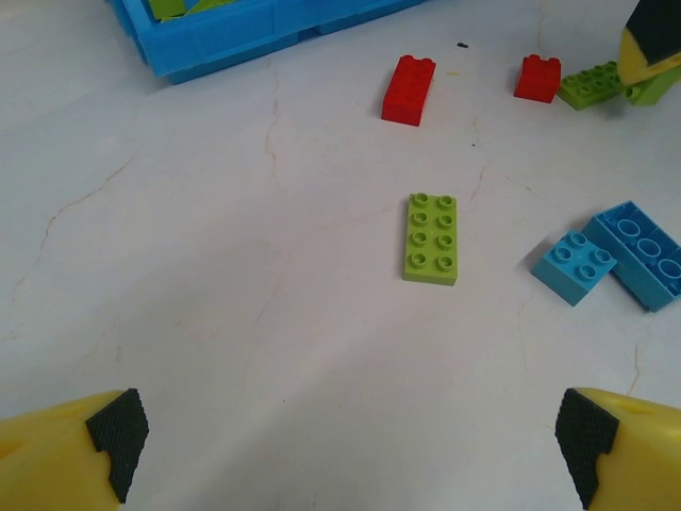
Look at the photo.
If we want the green brick at (646, 93) and the green lego at (431, 215) less likely to touch, which way should the green brick at (646, 93) be nudged sideways in the picture, right or left?

right

If a text caption were centered exactly between the green brick at (646, 93) and the green lego at (431, 215), on which side of the caption would the green brick at (646, 93) be: right or left?

right

If I crop the image to keep only what lies right of the gripper, will the small blue brick at (576, 265) still be in the crop?

yes

